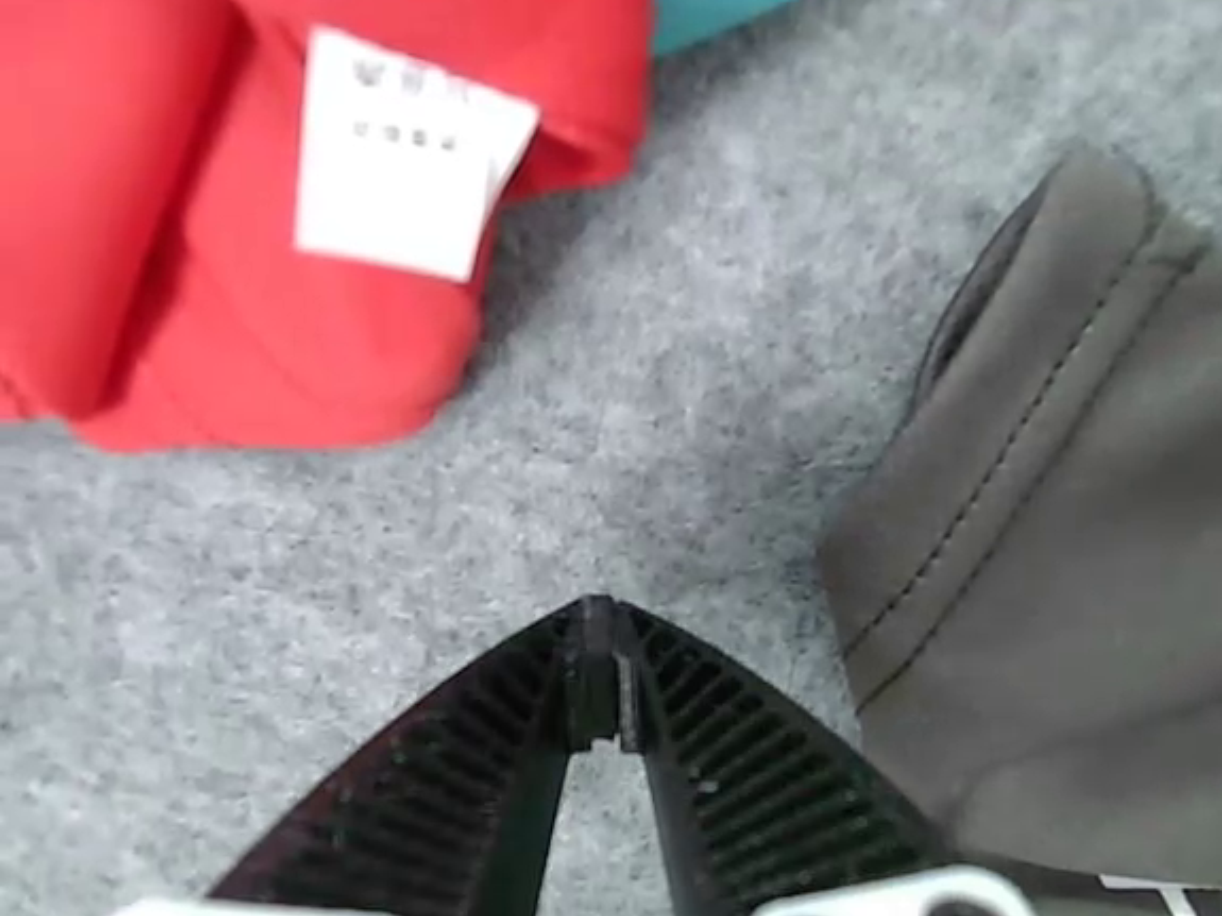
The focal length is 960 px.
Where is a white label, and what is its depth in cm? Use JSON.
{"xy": [413, 147], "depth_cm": 7.6}
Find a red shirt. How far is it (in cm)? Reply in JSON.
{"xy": [166, 319], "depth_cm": 10.4}
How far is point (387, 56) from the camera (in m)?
0.071
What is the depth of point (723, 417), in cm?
12.5
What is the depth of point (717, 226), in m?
0.116
